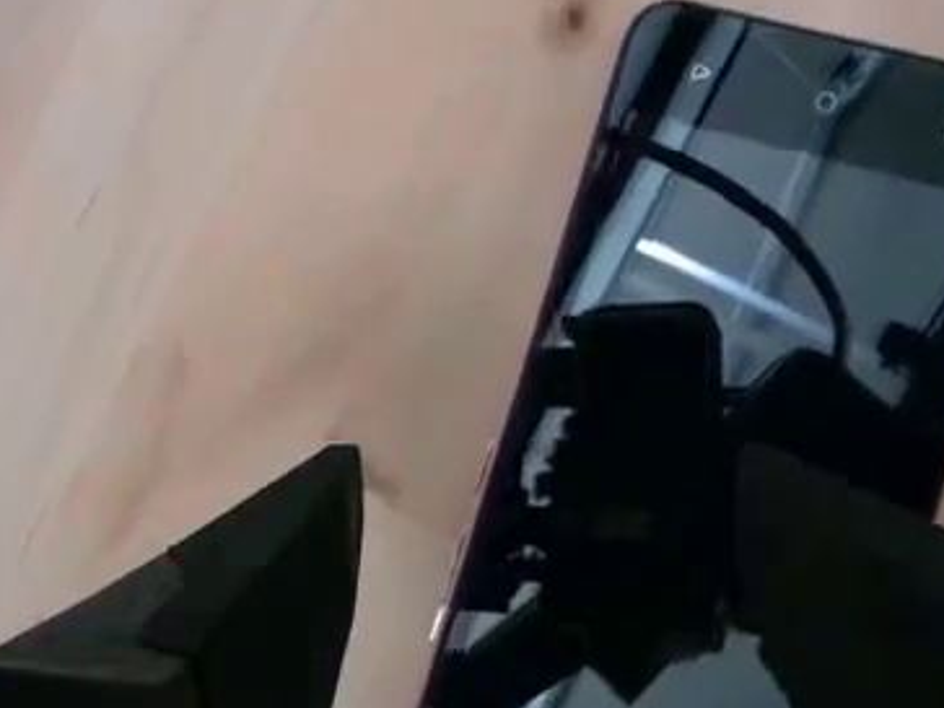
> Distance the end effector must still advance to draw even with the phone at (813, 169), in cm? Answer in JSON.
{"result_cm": 4.7}
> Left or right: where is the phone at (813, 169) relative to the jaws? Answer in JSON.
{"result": "right"}
